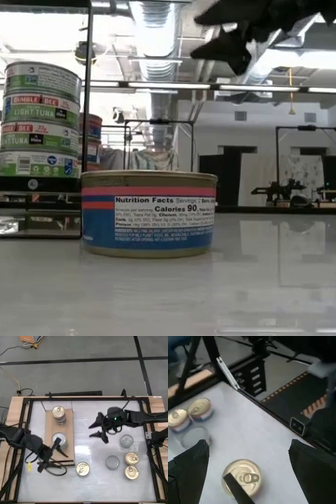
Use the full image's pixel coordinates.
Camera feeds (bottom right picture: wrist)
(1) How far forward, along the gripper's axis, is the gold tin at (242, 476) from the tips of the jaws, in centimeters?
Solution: 17.9 cm
